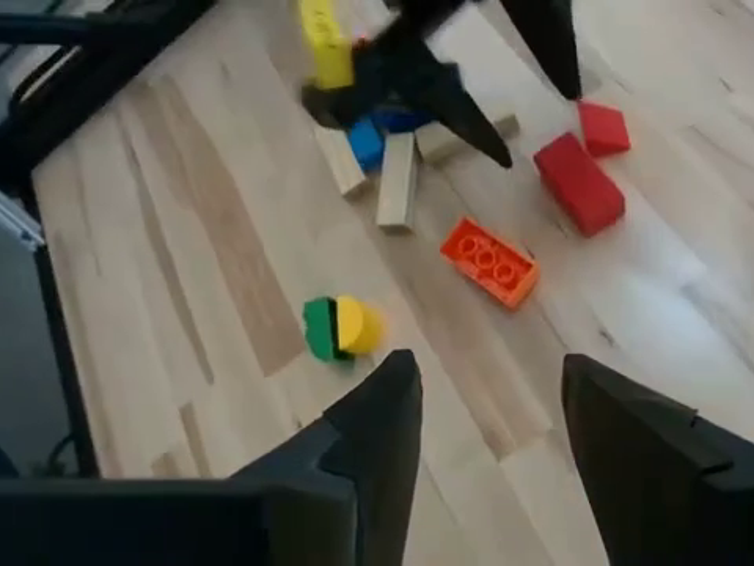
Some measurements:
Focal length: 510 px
If the camera image were flipped horizontally, on which side of the blue block at x=365, y=139 would the small orange block at x=479, y=253 appear, left or right? left
If this image were projected onto a thin translucent screen, which side of the red block at x=588, y=195 would the blue block at x=365, y=139 seem to be on, right or left, to someone standing behind the screen? right
